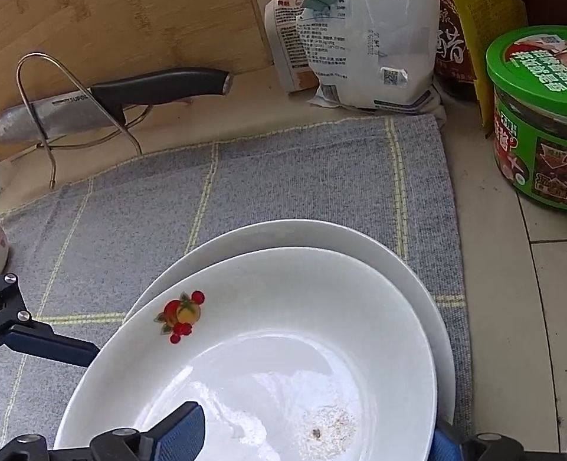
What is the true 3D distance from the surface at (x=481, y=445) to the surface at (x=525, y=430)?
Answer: 4.3 inches
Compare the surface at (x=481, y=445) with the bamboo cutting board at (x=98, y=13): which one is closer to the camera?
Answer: the surface at (x=481, y=445)
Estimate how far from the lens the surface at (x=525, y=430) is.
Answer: 6.4 inches
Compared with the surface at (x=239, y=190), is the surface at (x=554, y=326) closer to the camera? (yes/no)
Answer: yes
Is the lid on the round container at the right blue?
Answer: No.
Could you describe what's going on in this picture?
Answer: White dishes sit on a grey cloth with yellow lines, and the top one has a colourful fruit or flower design. Behind them are a black-handled knife by a wire stand, a wooden board and some packages, with a green-lidded container to the right. Parts of a dark gripper reach in around the dishes.
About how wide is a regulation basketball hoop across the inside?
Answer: About 45 cm (18 inches).
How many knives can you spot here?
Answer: One knife.
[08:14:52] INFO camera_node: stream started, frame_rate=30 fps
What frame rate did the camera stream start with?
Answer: The camera stream started at 30 fps.
